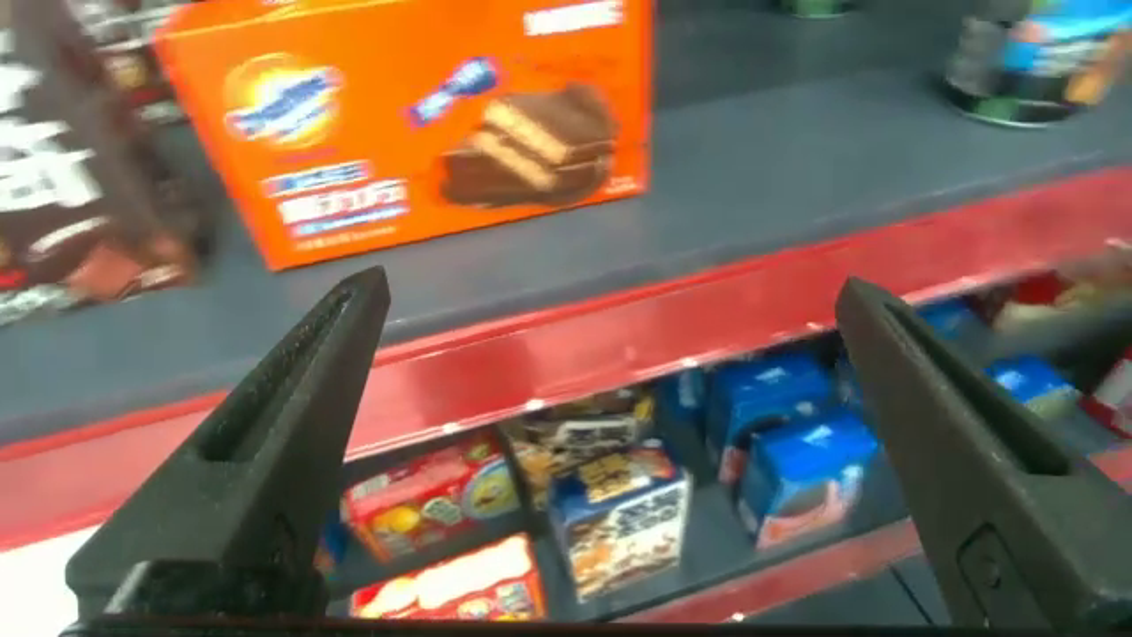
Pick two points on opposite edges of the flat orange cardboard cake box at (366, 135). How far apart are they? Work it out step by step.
True size ≈ 18.3 cm
Opposite edges: (198, 135), (648, 135)
Apparent size = 648 − 198 = 450 px
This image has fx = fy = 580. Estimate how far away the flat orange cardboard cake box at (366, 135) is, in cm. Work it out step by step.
Distance from the camera = focal length × true size ÷ apparent size = 580 × 18.3 ÷ 450 = 23.6 cm
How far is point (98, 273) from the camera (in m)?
0.247
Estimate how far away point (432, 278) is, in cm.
25.2
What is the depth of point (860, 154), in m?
0.305
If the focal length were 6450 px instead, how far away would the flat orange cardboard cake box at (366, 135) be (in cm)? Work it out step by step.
Distance from the camera = focal length × true size ÷ apparent size = 6450 × 18.3 ÷ 450 = 262.3 cm
